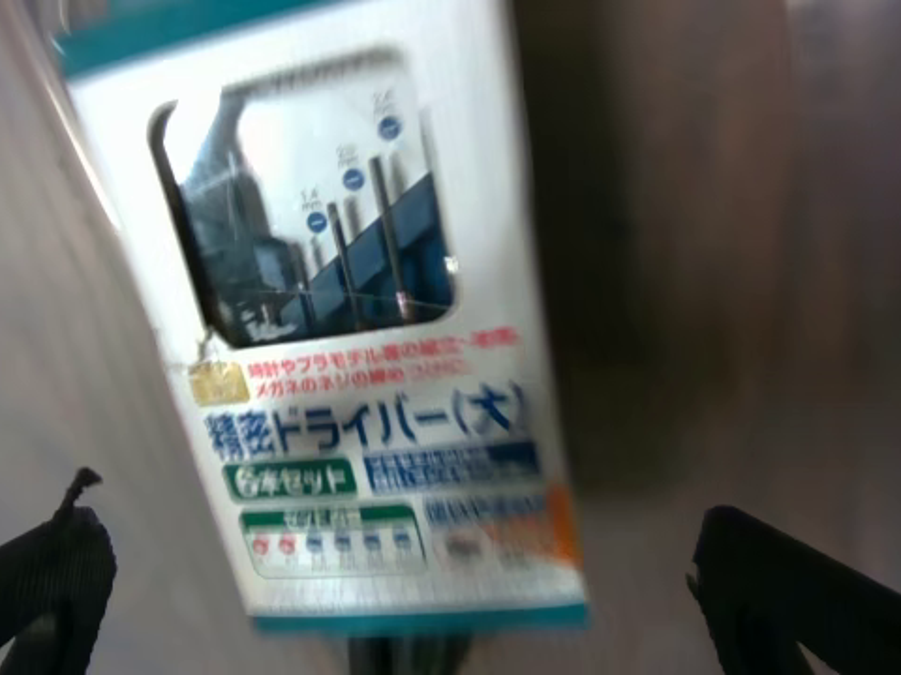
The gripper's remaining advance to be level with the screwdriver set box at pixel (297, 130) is 3.3 cm.
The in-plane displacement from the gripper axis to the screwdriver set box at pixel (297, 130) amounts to 1.7 cm to the left and 6.0 cm up.
